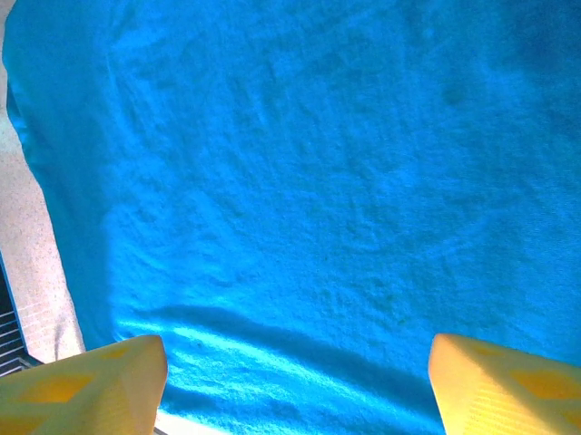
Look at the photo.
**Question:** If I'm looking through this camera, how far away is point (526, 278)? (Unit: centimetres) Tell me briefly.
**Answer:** The camera sees point (526, 278) at a depth of 15.3 cm.

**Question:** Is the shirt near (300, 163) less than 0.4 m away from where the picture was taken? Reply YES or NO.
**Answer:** YES.

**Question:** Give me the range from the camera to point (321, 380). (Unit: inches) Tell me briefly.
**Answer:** Point (321, 380) is at a depth of 9.1 in.

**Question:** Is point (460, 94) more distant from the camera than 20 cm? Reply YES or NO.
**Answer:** NO.

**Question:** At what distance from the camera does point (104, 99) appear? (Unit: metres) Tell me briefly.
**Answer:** Point (104, 99) appears at a camera distance of 0.311 m.

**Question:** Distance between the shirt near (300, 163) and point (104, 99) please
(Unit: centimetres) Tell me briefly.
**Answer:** The distance of the shirt near (300, 163) from point (104, 99) is about 21.3 cm.

